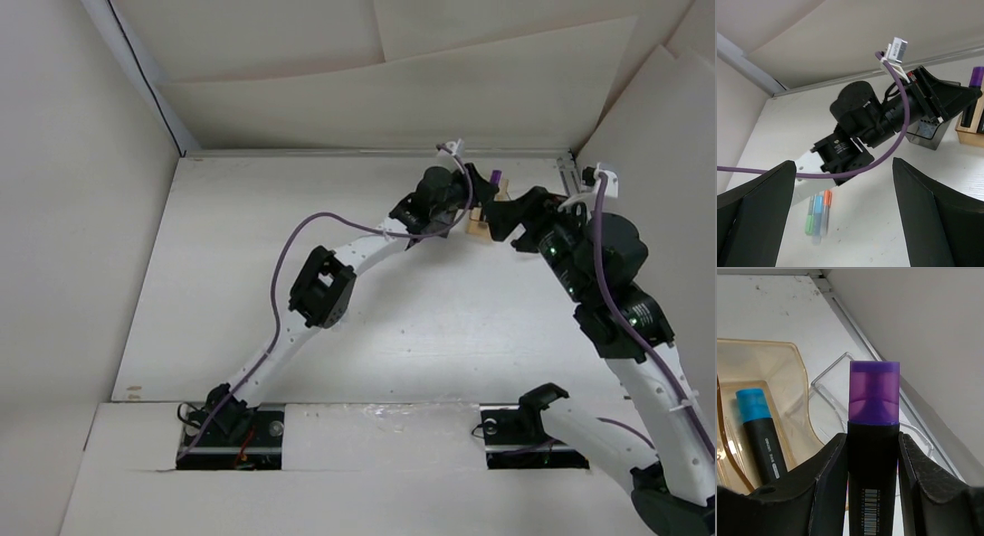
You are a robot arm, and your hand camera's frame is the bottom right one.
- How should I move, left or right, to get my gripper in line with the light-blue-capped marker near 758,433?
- Left
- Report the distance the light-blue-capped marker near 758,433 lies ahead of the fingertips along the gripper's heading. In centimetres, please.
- 5.3 cm
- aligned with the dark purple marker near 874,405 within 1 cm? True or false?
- False
